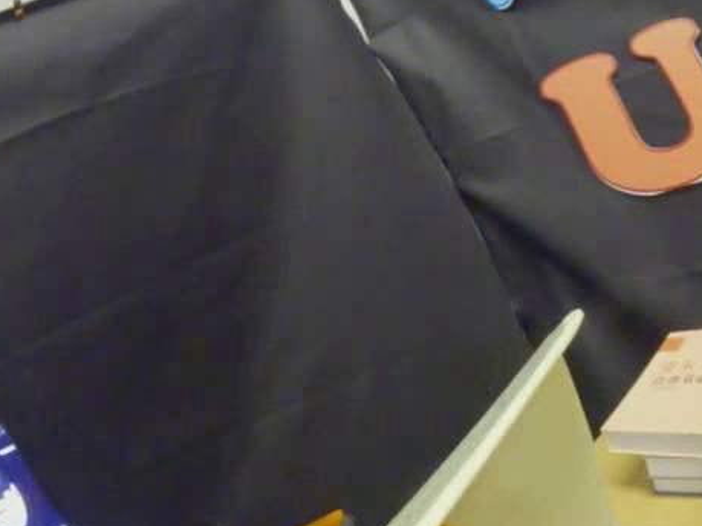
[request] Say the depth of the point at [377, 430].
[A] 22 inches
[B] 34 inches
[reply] B
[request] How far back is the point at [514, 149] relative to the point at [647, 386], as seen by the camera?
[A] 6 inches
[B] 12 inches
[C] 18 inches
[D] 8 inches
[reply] C
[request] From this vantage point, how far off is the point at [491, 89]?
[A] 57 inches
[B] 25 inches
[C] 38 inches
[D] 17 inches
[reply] C
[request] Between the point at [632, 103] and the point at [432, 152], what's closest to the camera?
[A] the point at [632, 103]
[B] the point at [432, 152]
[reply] A
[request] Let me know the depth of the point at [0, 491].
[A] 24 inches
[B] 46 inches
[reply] A
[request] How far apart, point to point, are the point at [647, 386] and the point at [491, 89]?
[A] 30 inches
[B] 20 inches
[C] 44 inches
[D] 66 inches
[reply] A
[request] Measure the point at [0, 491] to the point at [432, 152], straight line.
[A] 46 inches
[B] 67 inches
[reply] A
